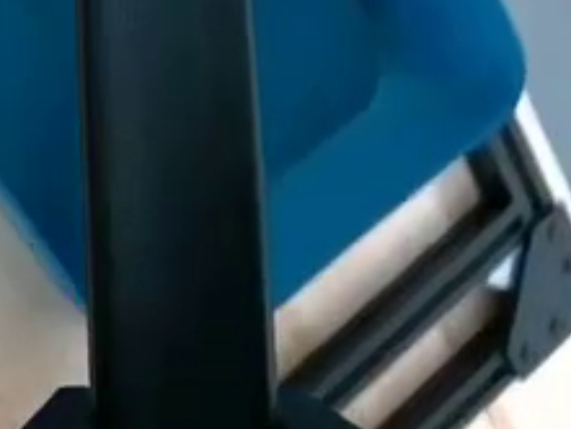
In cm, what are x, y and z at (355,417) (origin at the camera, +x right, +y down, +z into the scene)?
(3.1, 9.3, 39.3)

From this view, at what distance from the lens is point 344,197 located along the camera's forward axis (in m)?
0.333

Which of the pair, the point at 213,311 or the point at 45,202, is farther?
the point at 45,202

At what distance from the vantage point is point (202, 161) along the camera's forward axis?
3.76 inches

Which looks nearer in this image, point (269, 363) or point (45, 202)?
point (269, 363)

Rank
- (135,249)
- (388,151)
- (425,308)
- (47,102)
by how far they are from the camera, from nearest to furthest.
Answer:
(135,249) < (47,102) < (388,151) < (425,308)

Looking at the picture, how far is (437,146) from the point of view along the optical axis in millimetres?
335

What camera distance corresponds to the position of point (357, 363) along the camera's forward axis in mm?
373

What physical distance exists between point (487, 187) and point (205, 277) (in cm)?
33.6

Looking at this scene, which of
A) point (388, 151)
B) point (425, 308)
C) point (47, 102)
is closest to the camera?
point (47, 102)

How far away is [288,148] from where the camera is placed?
1.188 feet

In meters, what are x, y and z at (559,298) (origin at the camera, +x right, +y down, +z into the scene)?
(0.125, 0.040, 0.425)

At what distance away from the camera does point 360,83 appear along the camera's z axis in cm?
37.5

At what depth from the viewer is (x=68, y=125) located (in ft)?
1.012

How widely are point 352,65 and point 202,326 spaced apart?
0.955ft

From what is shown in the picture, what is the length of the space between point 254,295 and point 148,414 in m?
0.018

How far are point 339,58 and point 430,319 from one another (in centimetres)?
11.9

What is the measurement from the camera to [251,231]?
0.096 meters

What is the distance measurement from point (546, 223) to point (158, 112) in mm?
344

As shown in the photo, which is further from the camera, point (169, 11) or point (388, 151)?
point (388, 151)

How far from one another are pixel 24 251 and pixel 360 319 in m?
0.158

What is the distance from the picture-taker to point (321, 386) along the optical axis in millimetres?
365

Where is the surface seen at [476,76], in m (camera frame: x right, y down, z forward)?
(0.069, -0.051, 0.345)
